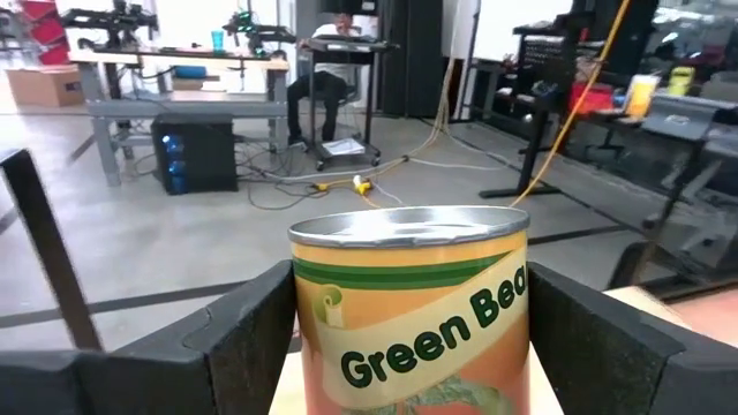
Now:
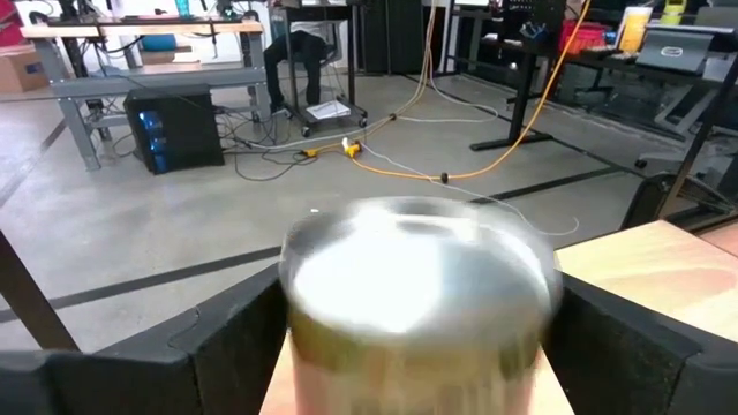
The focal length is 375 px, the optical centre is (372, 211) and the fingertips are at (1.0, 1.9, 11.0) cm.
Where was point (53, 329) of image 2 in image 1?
[86, 329]
